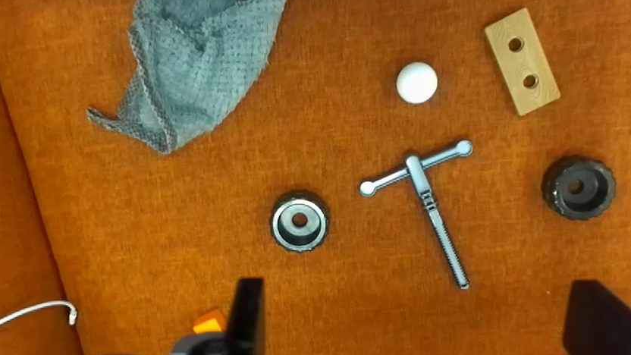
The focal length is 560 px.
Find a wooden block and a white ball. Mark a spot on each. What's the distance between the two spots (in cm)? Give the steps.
Wooden block: pixel (512, 34), depth ≈ 50.2 cm
White ball: pixel (417, 76), depth ≈ 49.8 cm
Difference in the image plane ≈ 9.5 cm
Depth difference = 50.2 - 49.8 = 0.4 cm
Total distance = √(difference in the image plane² + depth difference²) = √(9.5² + 0.4²) = 9.5 cm
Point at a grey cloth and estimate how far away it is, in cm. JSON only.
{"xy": [208, 7], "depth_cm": 50.7}
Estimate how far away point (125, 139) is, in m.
0.551
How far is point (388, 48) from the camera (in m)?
0.517
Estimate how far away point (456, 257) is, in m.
0.559
